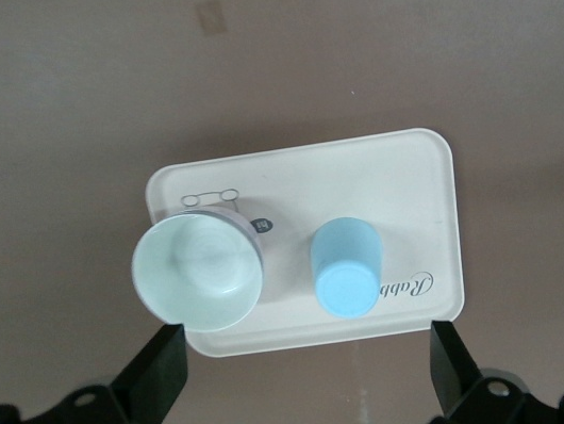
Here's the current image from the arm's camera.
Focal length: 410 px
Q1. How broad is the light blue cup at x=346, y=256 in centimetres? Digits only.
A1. 6.1

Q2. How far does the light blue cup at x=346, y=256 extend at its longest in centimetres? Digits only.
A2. 10.0

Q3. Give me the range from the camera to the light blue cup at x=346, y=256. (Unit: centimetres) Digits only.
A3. 35.5

